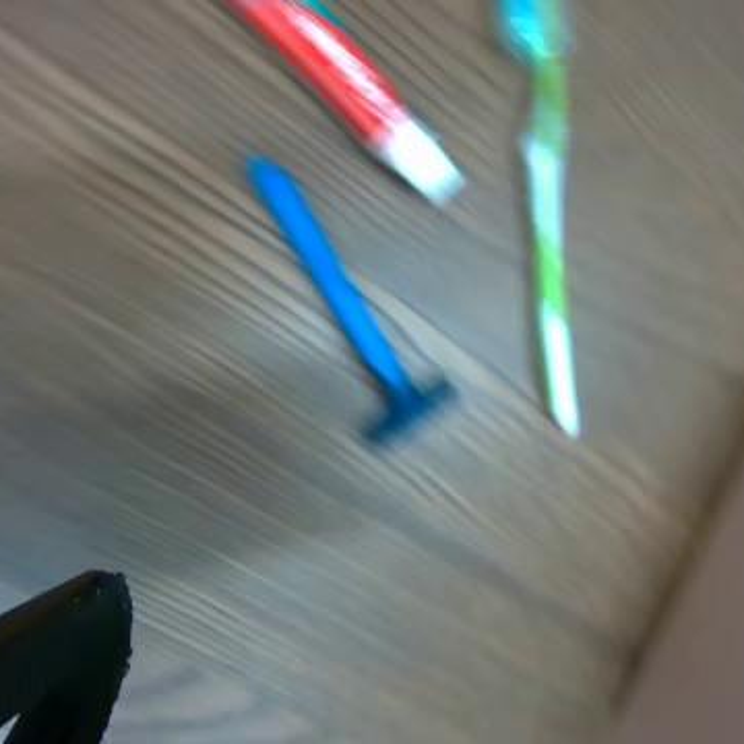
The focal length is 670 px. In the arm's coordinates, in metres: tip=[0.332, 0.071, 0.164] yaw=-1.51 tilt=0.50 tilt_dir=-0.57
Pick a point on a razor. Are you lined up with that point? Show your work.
Razor: pixel (335, 300)
Going straight down, the gripper lands at: (305, 433)
Gap right in the picture ≈ 0.009 m
Gap up in the picture ≈ 0.052 m
Picture right, in the arm's axes = (cos(yaw), sin(yaw)) = (cos(-1.51), sin(-1.51)) = (0.061, -0.998)
Picture up, in the arm's axes = (-sin(yaw), cos(yaw)) = (0.998, 0.061)
Move = gap right · picture right + gap up · picture up = 0.009 · (0.061, -0.998) + 0.052 · (0.998, 0.061) = (0.052, -0.006) m
Target = tip + move = (0.332, 0.071) + (0.052, -0.006) = (0.384, 0.065) m
Distance to move = √(0.052² + (-0.006)²) = 0.052 m
Lined up (within 0.02 m)? 0.052 ≥ 0.02, so no
